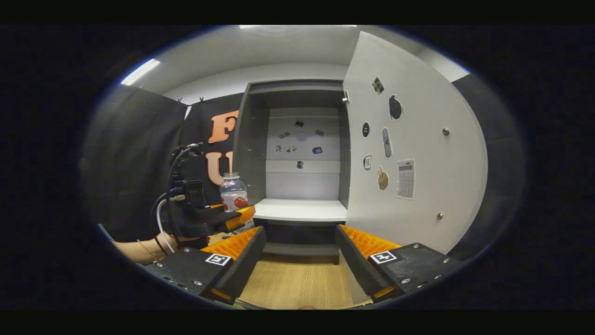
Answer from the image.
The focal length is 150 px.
Ranking the point at (x=419, y=192) and the point at (x=278, y=126) by distance from the camera, which comes out farther?
Answer: The point at (x=278, y=126).
How do the point at (x=214, y=146) and the door @ (x=413, y=153) compare, which is closer to the camera?
Answer: The door @ (x=413, y=153).
Need depth of the point at (x=243, y=88) from the camera. [centimetres]
Answer: 89.3cm.
camera to the point at (x=390, y=151) distance pls
[centimetres]
Answer: 16.9cm.
For this image, is the camera closer to the point at (x=407, y=195) or not, when compared with the point at (x=372, y=261)? Yes or no?
Answer: No.
Any idea how far the door @ (x=413, y=153) is from the point at (x=243, y=88), in centimetres?
Answer: 115.9cm.
Determine the distance from the point at (x=407, y=195) to the point at (x=214, y=146). [centimetres]
Answer: 93.3cm.
